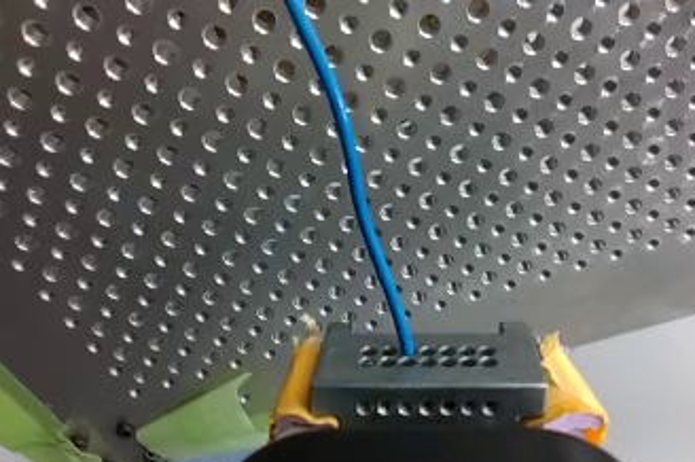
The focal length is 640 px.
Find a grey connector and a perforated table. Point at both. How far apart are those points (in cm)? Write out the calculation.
Grey connector: pixel (431, 367), depth ≈ 11.5 cm
Perforated table: pixel (619, 160), depth ≈ 31.0 cm
Difference across the image ≈ 12.0 cm
Depth difference = 31.0 − 11.5 = 19.5 cm
Distance = √(difference across the image² + depth difference²) = √(12.0² + 19.5²) = 22.9 cm
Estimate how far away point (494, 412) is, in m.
0.11
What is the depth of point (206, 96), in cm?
25.9
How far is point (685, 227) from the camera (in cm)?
34.5
